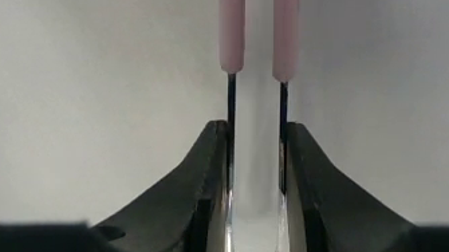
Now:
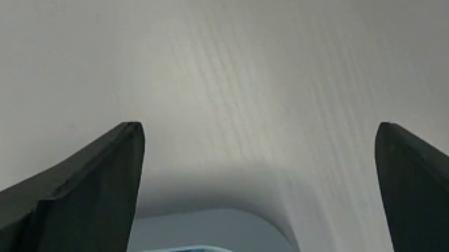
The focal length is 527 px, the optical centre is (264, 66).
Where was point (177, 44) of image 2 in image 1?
out of view
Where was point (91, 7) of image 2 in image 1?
hidden
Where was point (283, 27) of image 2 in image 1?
out of view
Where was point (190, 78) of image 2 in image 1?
out of view
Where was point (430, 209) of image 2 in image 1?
on the gripper
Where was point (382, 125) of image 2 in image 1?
on the gripper
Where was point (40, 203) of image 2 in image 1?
on the gripper
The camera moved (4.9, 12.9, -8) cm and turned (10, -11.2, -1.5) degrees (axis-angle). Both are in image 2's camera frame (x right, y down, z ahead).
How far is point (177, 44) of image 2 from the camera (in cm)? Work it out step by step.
Same point in image 1: out of view, so can't triangulate
Depth by eye ≈ 26.8 cm
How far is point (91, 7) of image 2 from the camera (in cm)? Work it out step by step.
Same point in image 1: hidden, so can't triangulate
Depth by eye ≈ 27.3 cm
